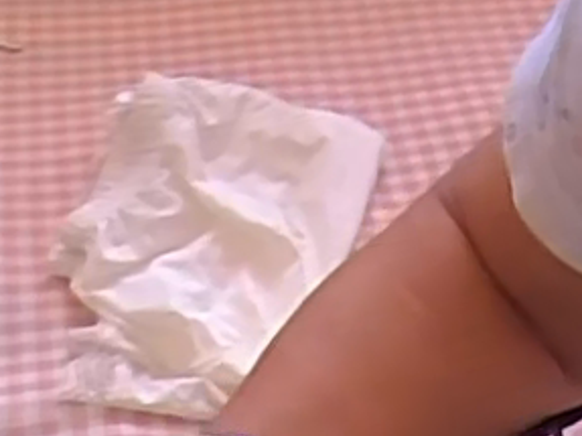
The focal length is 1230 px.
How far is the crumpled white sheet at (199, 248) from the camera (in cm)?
69.0
